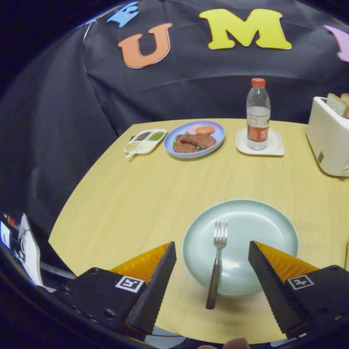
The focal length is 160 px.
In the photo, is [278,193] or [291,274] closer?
[291,274]

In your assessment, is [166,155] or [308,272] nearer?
[308,272]

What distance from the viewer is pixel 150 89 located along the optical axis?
67.4cm

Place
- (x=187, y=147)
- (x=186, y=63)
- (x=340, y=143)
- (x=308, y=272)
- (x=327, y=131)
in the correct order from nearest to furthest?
(x=308, y=272)
(x=340, y=143)
(x=327, y=131)
(x=187, y=147)
(x=186, y=63)

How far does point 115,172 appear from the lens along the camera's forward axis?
0.524 metres

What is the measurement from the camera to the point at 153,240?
298 millimetres

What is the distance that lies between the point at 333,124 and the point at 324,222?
0.242 meters

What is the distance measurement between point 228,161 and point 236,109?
15.26 inches

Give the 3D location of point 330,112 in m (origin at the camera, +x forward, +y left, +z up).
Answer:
(0.181, -0.328, 0.168)

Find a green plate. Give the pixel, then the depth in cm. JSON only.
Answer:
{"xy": [257, 227], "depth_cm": 23.7}

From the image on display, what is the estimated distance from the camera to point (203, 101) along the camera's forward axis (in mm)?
639

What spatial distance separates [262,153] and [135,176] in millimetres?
374

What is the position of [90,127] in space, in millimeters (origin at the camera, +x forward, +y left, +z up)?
(776, 514, 310)

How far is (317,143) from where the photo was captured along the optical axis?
0.899ft

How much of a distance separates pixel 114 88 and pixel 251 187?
0.902 m

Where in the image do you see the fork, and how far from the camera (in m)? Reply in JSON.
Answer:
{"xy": [215, 264], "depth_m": 0.203}

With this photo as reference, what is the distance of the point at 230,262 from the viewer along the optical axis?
210 millimetres

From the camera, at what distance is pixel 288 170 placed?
304 mm

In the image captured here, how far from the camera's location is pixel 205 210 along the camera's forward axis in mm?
275
